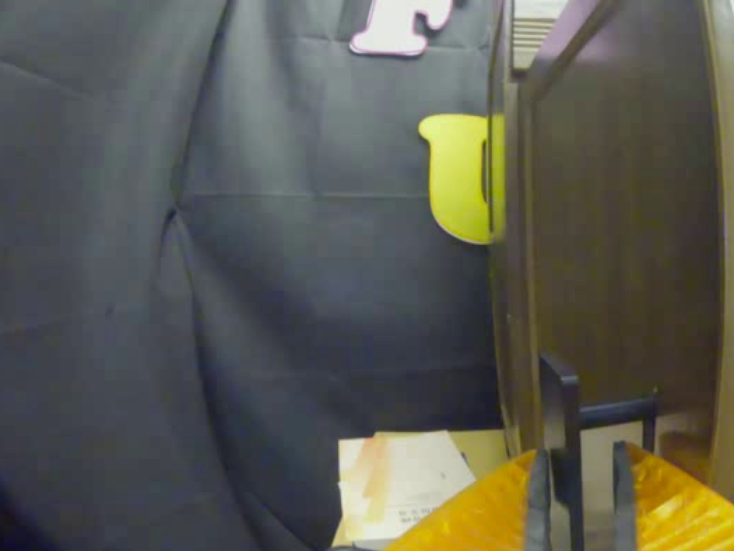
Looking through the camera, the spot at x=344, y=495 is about 0.51 meters away.
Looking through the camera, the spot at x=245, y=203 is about 0.90 meters away.
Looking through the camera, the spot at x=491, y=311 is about 0.91 meters away.
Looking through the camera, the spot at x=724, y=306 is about 0.09 meters away.
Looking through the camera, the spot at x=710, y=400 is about 0.09 meters away.
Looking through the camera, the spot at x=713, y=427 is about 0.09 meters away.
